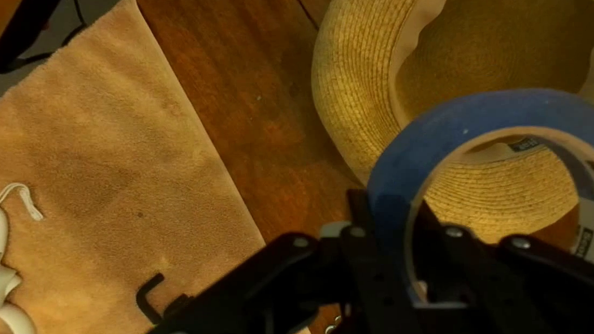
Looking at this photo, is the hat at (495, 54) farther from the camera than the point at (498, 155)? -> Yep
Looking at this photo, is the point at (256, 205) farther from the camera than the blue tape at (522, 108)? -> Yep
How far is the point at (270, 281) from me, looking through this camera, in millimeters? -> The point at (270, 281) sits about 102 mm away.
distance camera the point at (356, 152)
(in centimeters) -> Roughly 32.7 cm.
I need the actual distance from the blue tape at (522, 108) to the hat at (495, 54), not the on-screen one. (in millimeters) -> That's roughly 308 mm.
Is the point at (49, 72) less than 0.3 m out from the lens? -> Nope
